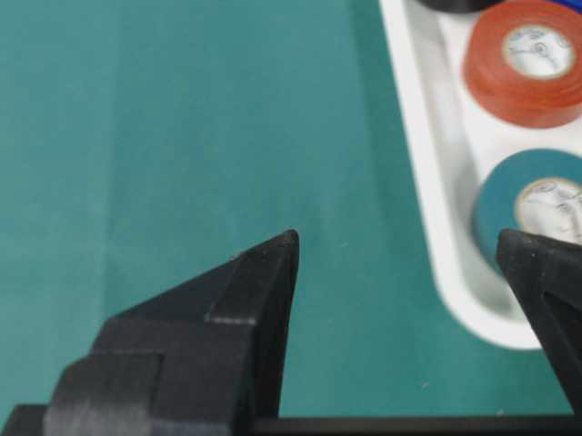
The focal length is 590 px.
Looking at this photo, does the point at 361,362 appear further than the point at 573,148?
No

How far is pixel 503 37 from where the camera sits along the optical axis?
0.310 metres

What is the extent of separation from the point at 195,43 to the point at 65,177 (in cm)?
10.9

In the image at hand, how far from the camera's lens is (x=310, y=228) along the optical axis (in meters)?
0.295

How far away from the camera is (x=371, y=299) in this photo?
0.914 ft

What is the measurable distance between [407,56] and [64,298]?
0.202m

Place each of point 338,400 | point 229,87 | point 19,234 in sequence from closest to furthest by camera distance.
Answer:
point 338,400 < point 19,234 < point 229,87

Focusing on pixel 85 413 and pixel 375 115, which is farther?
pixel 375 115

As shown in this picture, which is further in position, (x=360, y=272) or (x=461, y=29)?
(x=461, y=29)

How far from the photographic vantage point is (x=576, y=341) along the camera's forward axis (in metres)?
0.127

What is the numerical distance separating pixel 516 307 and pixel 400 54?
0.131 meters

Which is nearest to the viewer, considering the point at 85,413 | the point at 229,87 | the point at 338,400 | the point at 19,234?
the point at 85,413

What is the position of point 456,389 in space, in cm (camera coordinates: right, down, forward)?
(7.5, 7.2, 26.0)

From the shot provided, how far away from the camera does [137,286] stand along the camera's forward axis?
0.286 m

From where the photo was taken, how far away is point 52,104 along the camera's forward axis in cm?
33.2

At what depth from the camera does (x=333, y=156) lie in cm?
31.1

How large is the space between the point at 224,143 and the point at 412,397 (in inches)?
6.30

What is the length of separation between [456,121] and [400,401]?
15.0cm

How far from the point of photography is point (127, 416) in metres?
0.069

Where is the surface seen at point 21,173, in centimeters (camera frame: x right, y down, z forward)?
(-14.1, -2.8, 31.4)

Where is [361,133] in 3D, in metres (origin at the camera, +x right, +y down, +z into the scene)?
(0.040, -0.050, 0.317)

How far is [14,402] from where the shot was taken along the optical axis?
0.264 m

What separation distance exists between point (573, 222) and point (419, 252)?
7.3cm
